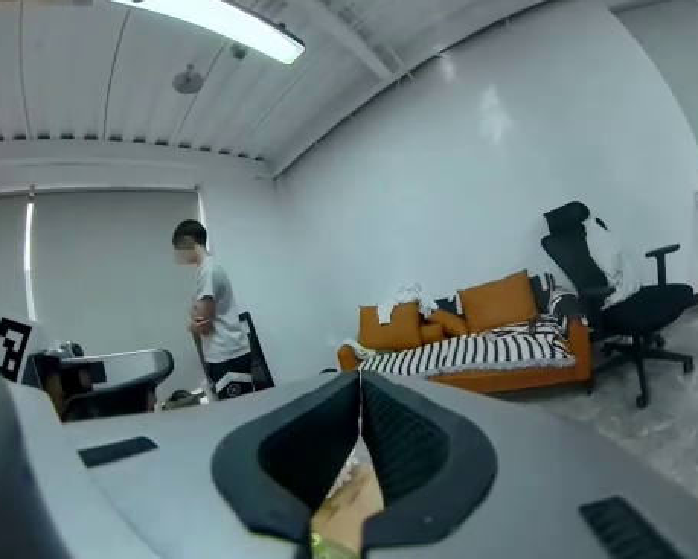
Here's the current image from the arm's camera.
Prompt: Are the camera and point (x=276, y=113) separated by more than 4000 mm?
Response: no

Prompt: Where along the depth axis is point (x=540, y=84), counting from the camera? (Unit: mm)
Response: around 1027 mm

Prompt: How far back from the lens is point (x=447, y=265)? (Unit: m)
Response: around 1.80 m

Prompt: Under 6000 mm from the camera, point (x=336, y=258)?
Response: yes

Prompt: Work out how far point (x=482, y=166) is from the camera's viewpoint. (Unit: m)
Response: around 1.47 m

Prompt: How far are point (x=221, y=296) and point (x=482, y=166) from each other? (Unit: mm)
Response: around 2013 mm

